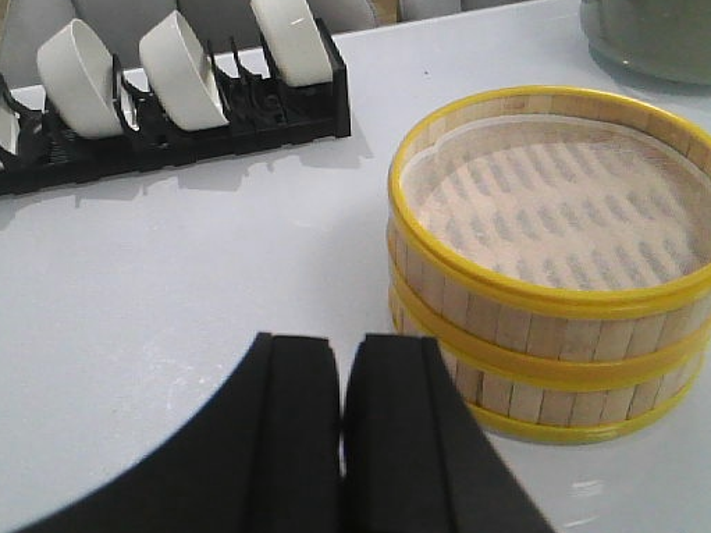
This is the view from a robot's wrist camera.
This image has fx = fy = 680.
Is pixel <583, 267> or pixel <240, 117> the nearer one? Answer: Pixel <583, 267>.
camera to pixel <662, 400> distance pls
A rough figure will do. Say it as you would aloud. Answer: Seventeen inches.
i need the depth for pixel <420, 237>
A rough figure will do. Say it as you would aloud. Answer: Fifteen inches.
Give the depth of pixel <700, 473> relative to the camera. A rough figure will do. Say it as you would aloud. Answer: Sixteen inches.
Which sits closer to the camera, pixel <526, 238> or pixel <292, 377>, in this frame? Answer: Pixel <292, 377>.
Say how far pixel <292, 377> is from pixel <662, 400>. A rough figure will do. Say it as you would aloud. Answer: Fifteen inches.
